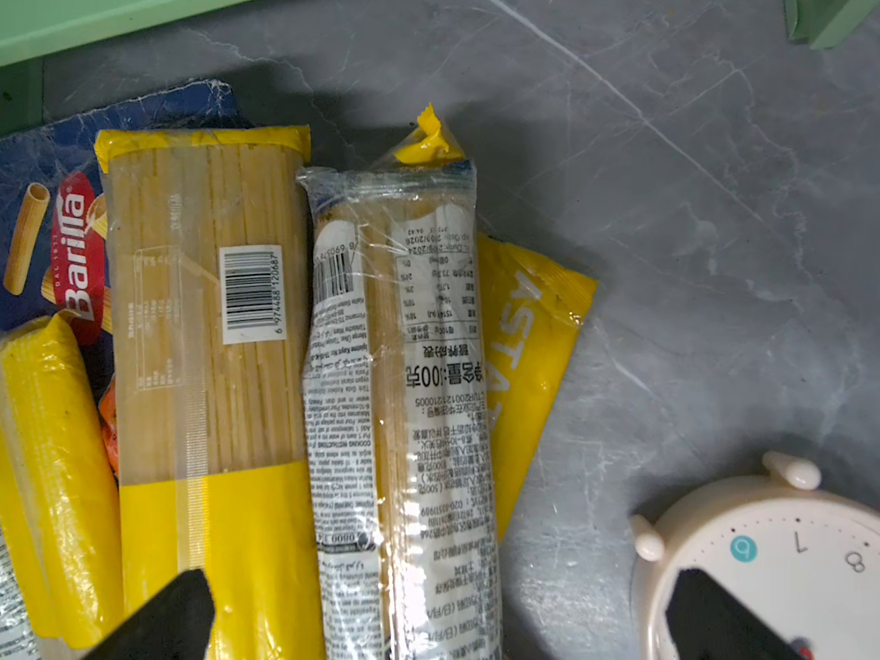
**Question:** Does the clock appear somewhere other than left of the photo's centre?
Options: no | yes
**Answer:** yes

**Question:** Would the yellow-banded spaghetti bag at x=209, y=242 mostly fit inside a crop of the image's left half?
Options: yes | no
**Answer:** yes

